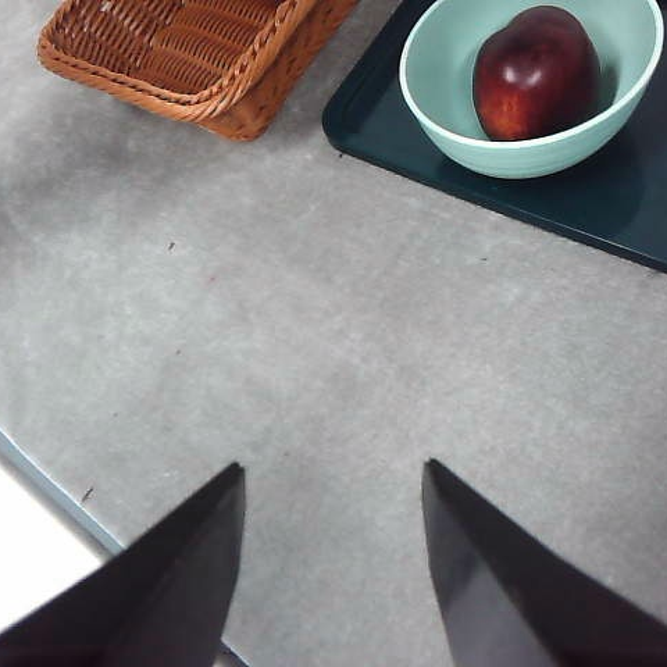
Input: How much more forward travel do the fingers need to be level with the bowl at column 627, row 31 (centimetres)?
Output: 23.3 cm
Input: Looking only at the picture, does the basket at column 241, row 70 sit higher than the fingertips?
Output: Yes
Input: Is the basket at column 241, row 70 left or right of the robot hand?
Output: Left
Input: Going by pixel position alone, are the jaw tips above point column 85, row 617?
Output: Yes
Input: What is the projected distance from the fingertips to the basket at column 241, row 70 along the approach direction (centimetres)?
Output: 28.2 cm
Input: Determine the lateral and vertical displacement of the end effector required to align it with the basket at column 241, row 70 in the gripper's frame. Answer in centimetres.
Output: 5.1 cm to the left, then 8.2 cm up
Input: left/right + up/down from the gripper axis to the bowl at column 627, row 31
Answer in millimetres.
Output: 143 mm to the right, then 98 mm up
